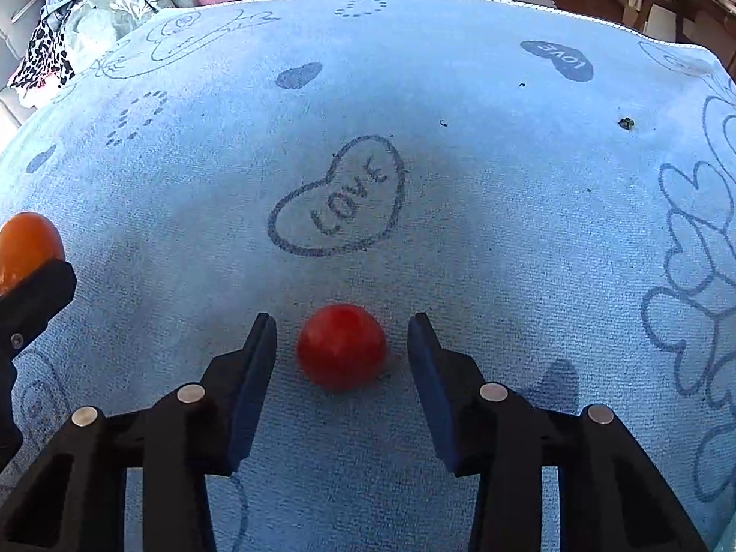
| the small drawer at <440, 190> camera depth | not visible |
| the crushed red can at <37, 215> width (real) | can't see any crushed red can |
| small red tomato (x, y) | <342, 354> |
